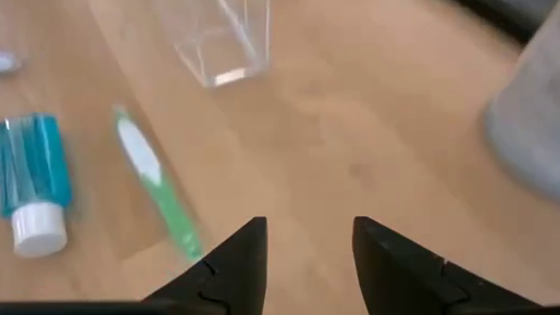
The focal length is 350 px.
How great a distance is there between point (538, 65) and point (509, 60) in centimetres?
11.0

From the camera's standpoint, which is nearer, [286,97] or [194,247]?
[194,247]

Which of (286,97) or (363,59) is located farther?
(363,59)

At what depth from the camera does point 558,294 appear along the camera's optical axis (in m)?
0.18

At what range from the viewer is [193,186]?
0.686 feet

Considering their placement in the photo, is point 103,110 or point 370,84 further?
point 370,84

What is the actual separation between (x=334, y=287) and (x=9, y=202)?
0.17 meters

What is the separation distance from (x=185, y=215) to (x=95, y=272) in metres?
0.05

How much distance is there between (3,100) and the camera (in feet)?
0.80

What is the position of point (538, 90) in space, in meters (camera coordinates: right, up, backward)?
(0.141, 0.036, -0.192)

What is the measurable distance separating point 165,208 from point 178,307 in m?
0.17

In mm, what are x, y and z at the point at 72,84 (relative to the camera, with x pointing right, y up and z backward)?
(-152, 54, -256)

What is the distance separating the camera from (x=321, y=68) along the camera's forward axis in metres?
0.28

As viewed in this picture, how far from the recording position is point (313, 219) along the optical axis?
19.9 cm

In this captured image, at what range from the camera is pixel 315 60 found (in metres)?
0.28

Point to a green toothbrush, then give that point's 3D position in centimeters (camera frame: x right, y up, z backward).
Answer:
(160, 185), at (-7.1, -1.7, -20.8)

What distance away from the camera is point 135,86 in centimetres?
25.7

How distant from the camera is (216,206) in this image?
201 mm
